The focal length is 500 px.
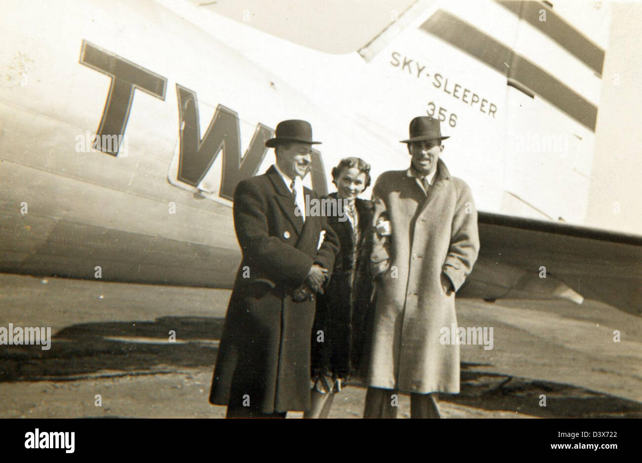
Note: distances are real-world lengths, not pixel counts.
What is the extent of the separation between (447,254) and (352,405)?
3.69 feet

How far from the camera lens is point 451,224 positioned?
120 inches

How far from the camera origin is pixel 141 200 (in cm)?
302

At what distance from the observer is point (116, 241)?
304cm

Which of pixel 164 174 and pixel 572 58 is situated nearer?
pixel 164 174

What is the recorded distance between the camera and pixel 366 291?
2986 millimetres

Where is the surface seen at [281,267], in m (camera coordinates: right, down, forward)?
(-0.22, 0.20, 2.74)

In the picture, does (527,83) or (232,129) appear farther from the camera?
(527,83)

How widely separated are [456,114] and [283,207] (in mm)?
2180

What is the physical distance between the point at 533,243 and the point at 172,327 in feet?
8.76

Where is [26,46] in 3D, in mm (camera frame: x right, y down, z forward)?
(-1576, -992, 2680)

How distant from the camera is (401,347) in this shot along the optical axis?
9.60 feet

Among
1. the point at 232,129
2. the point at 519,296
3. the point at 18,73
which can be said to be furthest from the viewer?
the point at 519,296

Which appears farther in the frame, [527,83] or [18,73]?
[527,83]

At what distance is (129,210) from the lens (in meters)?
3.01

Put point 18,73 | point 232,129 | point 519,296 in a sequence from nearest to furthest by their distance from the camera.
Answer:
point 18,73 < point 232,129 < point 519,296

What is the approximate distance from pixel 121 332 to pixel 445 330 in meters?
1.94

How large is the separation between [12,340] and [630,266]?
4128 mm

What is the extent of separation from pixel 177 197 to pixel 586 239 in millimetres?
2784

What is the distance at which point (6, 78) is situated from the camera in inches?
104

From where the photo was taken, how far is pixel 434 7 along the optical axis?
13.0ft

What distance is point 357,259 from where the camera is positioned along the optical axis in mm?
2963

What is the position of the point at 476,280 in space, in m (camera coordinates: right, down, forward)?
(1.14, 0.36, 3.66)
